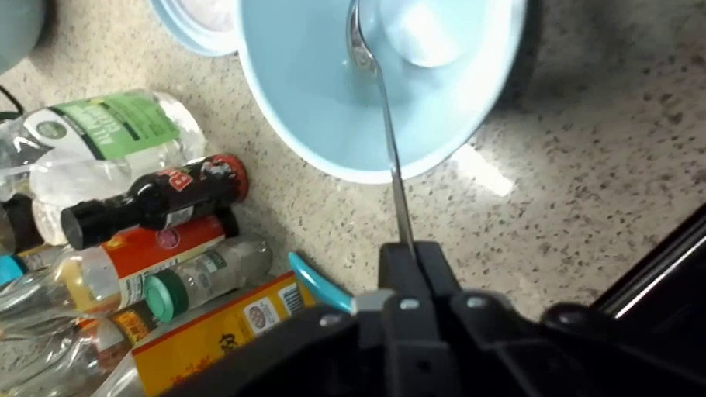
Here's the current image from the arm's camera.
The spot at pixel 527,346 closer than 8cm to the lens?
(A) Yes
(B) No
B
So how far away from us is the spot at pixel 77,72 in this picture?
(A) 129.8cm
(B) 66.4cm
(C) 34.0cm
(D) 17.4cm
B
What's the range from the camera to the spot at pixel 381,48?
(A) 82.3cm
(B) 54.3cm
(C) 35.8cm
C
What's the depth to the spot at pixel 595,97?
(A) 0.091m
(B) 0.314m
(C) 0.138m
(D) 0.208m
B
